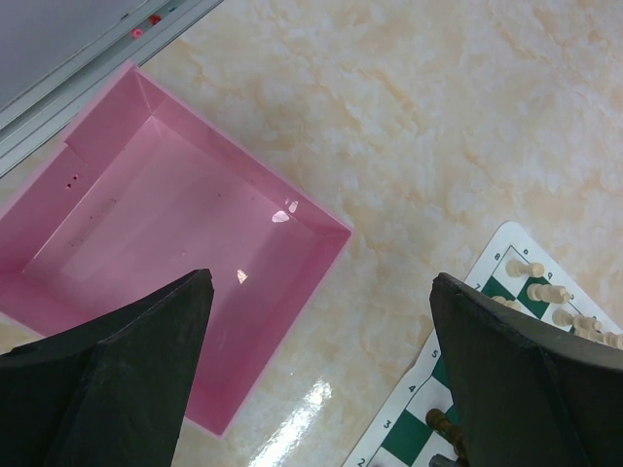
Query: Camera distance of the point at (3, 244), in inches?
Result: approx. 8.1 inches
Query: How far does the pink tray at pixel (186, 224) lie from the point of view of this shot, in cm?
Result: approx. 28.2 centimeters
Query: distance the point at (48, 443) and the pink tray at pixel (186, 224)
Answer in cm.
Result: approx. 22.7 centimeters
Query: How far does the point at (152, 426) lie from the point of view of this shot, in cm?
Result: approx. 9.9 centimeters
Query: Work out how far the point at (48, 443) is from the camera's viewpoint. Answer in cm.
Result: approx. 6.6 centimeters
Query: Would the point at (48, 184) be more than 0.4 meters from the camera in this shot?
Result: no
